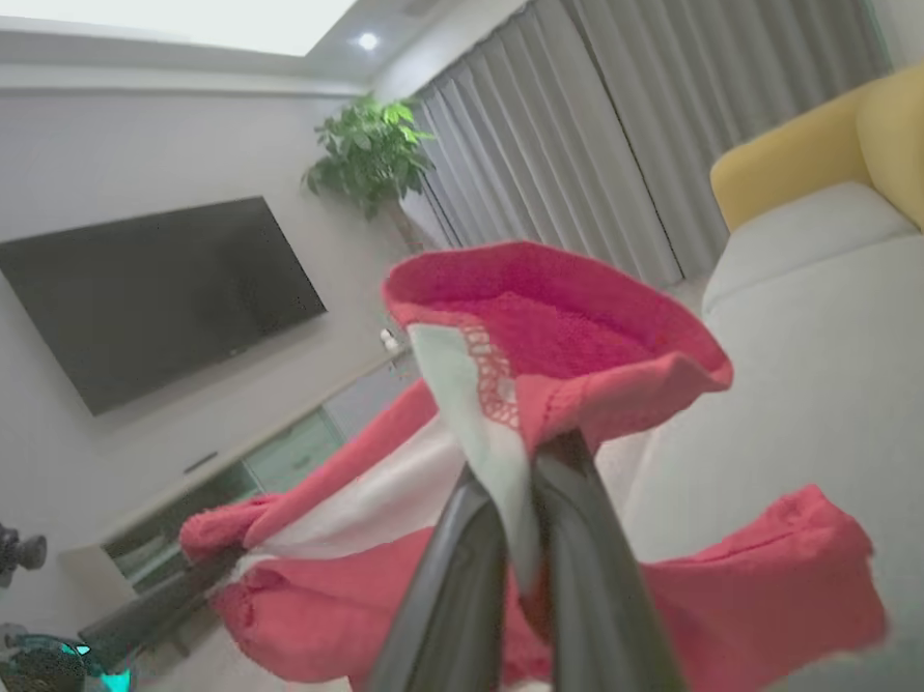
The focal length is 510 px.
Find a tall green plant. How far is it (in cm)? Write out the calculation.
Location: (372, 165)
Endpoints: (310, 188), (418, 130)
Apparent size = sqrt((418 - 310)^2 + (188 - 130)^2) = 123 px
Real size ≈ 78.5 cm
Depth = focal length * real size / apparent size = 510 * 78.5 / 123 = 325.5 cm
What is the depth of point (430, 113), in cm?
382.9
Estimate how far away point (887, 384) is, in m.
0.62
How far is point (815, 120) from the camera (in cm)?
215.5
